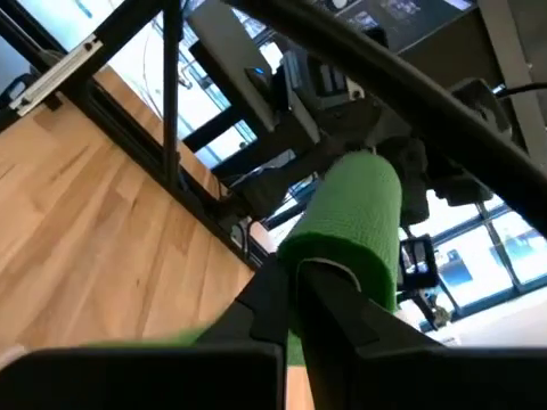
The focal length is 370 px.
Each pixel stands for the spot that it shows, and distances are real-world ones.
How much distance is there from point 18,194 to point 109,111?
0.848 ft

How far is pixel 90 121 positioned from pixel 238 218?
1.033 feet

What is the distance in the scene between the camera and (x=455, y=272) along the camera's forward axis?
428.1 centimetres

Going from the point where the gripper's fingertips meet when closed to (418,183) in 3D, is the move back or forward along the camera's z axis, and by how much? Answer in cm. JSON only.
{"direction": "forward", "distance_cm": 14.9}

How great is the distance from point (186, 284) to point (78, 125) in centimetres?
29.5

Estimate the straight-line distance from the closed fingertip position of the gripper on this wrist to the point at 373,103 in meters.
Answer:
0.182

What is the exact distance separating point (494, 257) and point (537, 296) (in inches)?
23.32

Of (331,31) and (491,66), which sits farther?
(491,66)

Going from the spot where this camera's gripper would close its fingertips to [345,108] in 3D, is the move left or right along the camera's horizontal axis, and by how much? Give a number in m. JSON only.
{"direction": "right", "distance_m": 0.044}

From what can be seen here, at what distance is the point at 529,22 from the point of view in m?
3.017

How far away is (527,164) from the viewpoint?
6.7cm

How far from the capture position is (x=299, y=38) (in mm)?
75

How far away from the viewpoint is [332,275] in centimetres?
9.1

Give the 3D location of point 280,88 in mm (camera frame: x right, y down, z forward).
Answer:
(22, -357, 1130)

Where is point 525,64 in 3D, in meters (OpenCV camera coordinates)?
(2.113, -1.180, 3.148)

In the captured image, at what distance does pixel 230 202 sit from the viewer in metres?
0.718

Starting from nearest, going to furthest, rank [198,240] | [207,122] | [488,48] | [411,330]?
1. [411,330]
2. [198,240]
3. [207,122]
4. [488,48]

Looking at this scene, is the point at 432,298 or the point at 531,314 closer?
the point at 432,298

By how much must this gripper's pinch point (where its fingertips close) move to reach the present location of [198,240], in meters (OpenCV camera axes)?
(-0.143, 0.047, 0.562)

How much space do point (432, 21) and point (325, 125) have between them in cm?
94.9

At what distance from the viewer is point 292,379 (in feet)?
2.293

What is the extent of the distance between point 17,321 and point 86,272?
0.099 metres

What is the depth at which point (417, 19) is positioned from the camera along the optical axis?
3.416 feet

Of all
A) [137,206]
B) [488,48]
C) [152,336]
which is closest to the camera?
[152,336]

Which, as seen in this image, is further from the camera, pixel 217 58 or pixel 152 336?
pixel 217 58

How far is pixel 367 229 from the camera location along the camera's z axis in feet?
0.358

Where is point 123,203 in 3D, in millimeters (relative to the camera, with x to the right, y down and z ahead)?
(-227, -3, 548)
